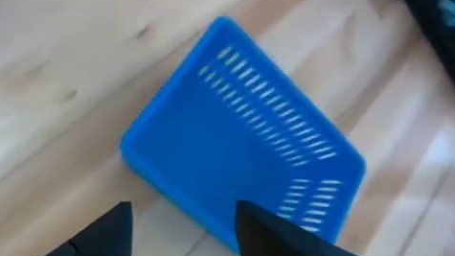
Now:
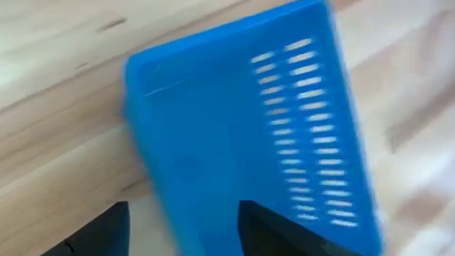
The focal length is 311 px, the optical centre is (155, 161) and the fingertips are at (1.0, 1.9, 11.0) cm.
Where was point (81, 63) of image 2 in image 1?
[53, 131]
